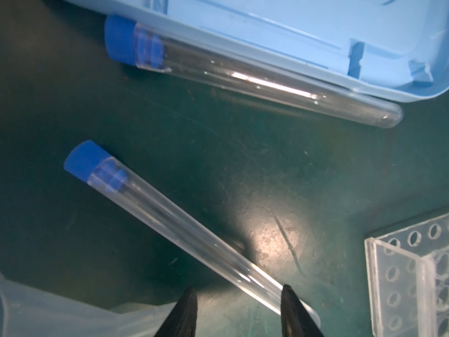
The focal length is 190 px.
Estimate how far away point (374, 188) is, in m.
0.127
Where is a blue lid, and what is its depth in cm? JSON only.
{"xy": [119, 26], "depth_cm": 7.6}
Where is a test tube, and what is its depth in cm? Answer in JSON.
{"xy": [91, 164], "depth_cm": 8.5}
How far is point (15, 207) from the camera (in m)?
0.086
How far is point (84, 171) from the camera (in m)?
0.086
